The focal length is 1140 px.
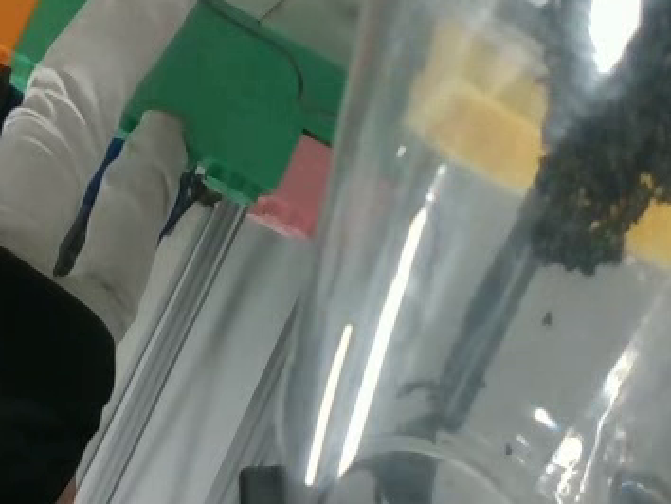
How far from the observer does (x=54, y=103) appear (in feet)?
5.788

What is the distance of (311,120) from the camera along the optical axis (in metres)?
2.478

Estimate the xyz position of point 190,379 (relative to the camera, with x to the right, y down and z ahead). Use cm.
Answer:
(-42.4, 37.6, 332.4)

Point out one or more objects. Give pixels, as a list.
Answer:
- bottle (562, 330)

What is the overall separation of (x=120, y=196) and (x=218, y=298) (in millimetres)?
1409

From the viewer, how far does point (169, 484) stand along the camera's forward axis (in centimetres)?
304.6

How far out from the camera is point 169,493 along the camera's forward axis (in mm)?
3003

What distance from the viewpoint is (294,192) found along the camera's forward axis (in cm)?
248.6

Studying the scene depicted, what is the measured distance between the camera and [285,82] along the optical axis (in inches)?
96.41

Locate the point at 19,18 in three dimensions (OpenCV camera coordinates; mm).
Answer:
(-603, -448, 2190)

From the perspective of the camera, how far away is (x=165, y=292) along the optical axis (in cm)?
394.3

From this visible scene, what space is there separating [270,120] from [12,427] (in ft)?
3.771

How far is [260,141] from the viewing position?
2.446 m

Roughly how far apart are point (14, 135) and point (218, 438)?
1.315m
